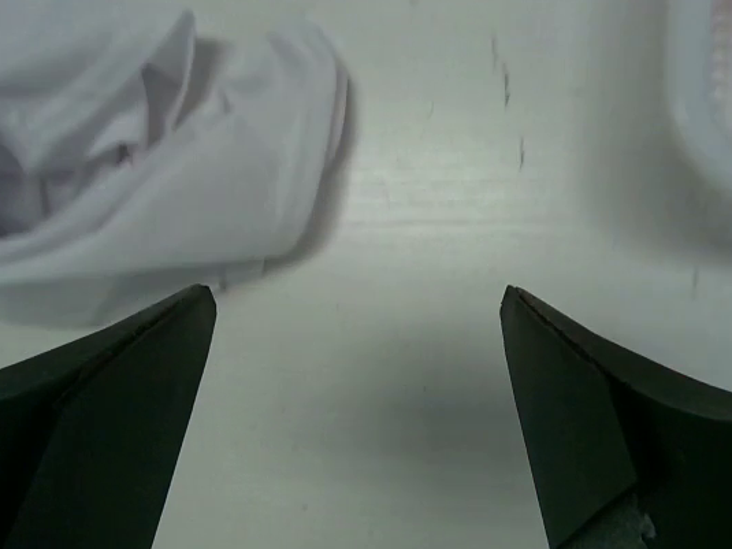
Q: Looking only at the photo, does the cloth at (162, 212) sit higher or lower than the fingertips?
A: higher
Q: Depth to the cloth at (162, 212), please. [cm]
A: about 27 cm
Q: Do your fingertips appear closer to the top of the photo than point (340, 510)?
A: yes
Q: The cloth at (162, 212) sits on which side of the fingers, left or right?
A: left
